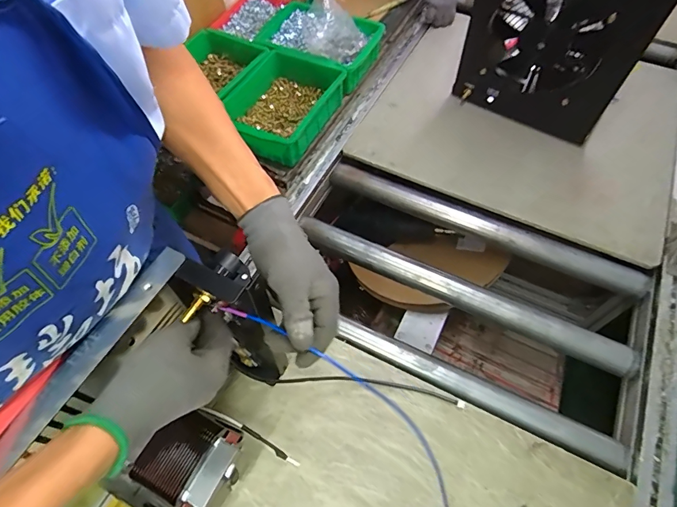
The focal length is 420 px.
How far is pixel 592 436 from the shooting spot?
1.925ft

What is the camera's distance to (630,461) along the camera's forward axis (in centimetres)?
57.5

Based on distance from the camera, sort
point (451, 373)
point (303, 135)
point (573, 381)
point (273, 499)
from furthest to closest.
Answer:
point (573, 381), point (303, 135), point (451, 373), point (273, 499)

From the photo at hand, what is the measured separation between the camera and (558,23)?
2.301ft

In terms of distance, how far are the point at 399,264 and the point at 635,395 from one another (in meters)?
0.41

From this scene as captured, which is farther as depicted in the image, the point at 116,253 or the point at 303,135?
the point at 303,135

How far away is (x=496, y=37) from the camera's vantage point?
2.593ft

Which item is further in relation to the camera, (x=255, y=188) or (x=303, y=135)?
(x=303, y=135)

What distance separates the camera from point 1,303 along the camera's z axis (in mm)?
221

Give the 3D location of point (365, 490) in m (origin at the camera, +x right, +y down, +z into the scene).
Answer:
(0.035, 0.300, 0.527)

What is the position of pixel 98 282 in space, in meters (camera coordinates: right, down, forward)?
(-0.167, 0.020, 0.289)

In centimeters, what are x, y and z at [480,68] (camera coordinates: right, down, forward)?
(28.3, -37.0, 83.1)

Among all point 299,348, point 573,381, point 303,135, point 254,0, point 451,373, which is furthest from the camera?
point 573,381

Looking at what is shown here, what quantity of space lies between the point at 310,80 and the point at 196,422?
2.268 feet

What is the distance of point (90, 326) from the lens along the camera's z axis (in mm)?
315

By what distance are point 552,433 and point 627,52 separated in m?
0.60

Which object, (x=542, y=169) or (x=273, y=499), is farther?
(x=542, y=169)

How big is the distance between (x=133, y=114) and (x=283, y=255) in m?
0.17

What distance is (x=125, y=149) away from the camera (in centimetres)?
28.3

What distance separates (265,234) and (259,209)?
0.081 feet

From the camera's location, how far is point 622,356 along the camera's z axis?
646mm

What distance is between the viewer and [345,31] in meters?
0.88

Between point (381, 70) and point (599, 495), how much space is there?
88.9cm
